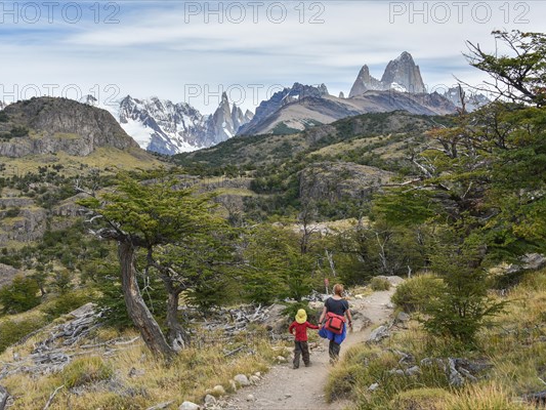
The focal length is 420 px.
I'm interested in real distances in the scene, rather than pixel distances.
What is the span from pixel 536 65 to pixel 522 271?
31.1 feet

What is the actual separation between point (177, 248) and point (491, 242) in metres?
10.1

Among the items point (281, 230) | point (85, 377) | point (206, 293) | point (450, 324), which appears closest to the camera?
point (450, 324)

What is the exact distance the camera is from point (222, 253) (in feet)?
48.9

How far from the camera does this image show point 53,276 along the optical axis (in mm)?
65844

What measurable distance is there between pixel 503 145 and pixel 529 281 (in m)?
6.37

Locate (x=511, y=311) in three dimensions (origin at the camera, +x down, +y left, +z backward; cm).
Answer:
(262, -590, -1025)

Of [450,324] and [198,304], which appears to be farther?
[198,304]

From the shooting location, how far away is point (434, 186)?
1474 centimetres

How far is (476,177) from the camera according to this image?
11.9m

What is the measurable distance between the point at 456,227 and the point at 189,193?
366 inches

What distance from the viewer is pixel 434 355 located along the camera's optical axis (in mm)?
7843

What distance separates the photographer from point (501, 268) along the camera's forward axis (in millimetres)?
17687

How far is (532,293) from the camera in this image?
11820 millimetres

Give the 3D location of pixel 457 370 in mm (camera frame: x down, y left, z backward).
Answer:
(2764, -3079, -6955)

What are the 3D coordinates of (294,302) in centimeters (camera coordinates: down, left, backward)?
(359, -79, -1544)

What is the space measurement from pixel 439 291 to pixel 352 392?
2.46m

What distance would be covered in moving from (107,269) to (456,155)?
15333 mm

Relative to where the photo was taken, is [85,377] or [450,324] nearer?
[450,324]

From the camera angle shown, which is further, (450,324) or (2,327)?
(2,327)

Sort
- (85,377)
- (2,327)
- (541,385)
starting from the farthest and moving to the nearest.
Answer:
(2,327), (85,377), (541,385)

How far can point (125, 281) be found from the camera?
11956 millimetres

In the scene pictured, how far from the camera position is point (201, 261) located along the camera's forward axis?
14190mm
